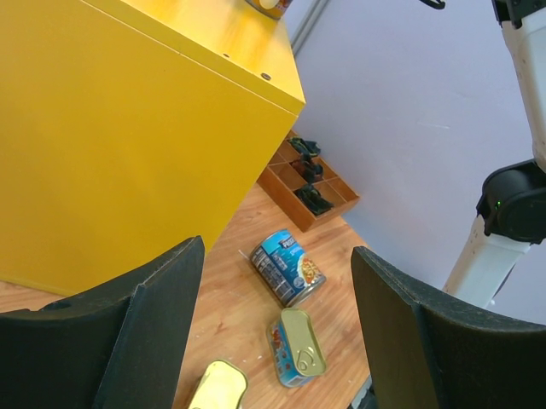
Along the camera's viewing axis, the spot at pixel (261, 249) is 56.0 cm out.
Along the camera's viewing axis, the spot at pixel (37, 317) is 5.6 cm out.
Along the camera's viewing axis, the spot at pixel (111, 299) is 7.9 cm out.
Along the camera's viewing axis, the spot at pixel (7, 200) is 30.1 cm out.
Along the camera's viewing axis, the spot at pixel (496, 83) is 70.7 cm out.
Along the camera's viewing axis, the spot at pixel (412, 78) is 80.4 cm out.
